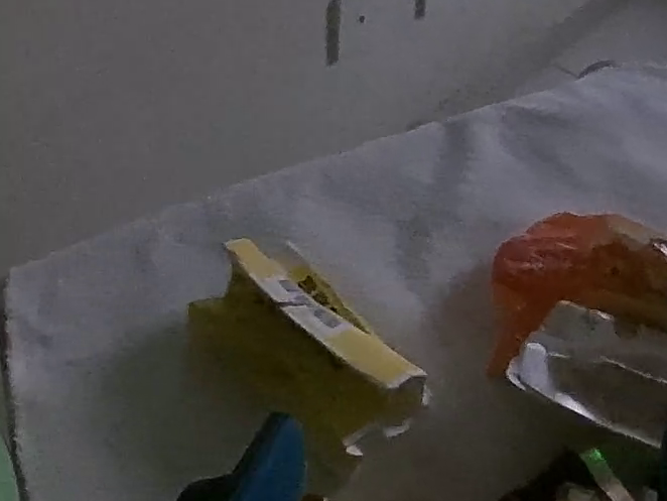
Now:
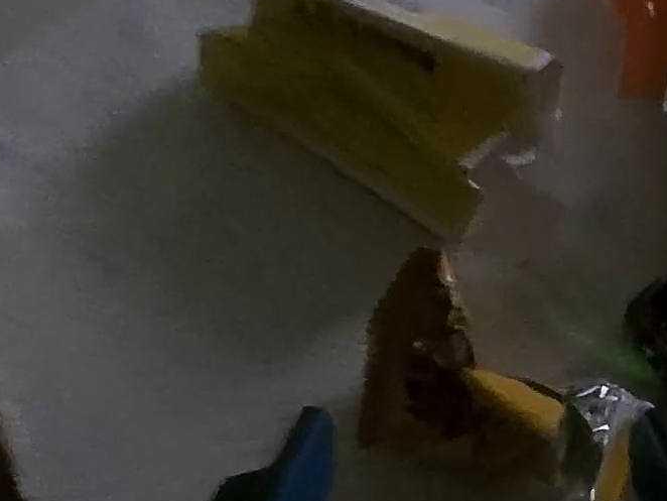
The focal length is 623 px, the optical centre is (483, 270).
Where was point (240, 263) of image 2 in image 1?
[204, 471]
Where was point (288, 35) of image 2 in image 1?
[250, 314]
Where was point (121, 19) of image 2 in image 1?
[137, 250]
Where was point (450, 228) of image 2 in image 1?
[341, 472]
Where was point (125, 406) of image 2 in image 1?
out of view
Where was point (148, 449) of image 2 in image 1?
out of view
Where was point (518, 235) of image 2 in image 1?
[388, 481]
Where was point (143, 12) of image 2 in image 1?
[153, 249]
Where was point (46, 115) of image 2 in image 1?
[77, 321]
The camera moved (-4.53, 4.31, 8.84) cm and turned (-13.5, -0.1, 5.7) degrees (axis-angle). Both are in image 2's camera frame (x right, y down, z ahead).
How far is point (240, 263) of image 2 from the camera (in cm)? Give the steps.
Same point in image 1: (204, 471)
Lens distortion: too large to triangulate
Estimated depth ≈ 17.4 cm
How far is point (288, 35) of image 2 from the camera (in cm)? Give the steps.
Same point in image 1: (250, 314)
Lens distortion: too large to triangulate
Estimated depth ≈ 18.2 cm
